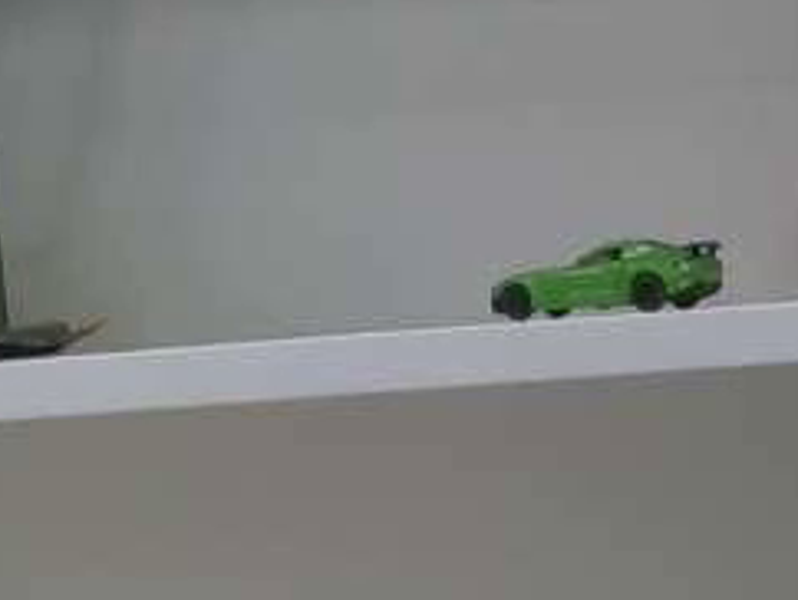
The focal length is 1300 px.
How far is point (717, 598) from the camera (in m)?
0.65
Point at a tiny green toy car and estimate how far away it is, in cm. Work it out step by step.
Pixel: (644, 275)
Endpoints: (494, 287), (724, 270)
Span in the image = sqrt((724 - 494)^2 + (287 - 270)^2) = 231 px
Real span: about 8.0 cm
Depth = focal length * real span / span in the image = 1300 * 8.0 / 231 = 45.0 cm
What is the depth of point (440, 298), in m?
0.63
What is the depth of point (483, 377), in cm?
39.6
